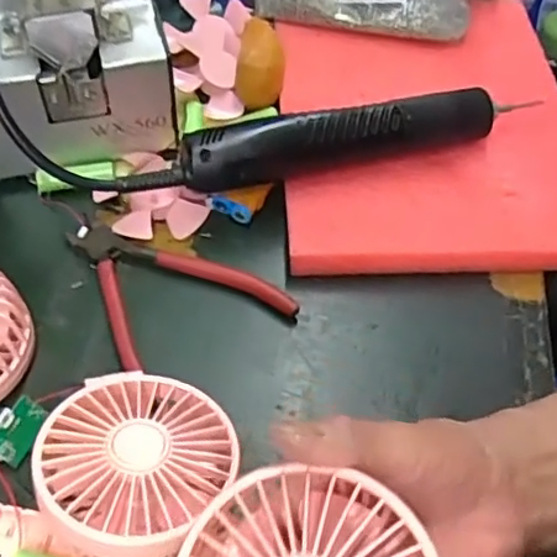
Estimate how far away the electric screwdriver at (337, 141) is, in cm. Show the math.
Edges: (181, 172), (541, 103)
Real size across the view ≈ 23.0 cm
Size in the image = √((541 − 181)² + (172 − 103)²) = 367 px
Focal length ≈ 690 px
Depth = focal length × real size / size in the image = 690 × 23.0 / 367 = 43.2 cm
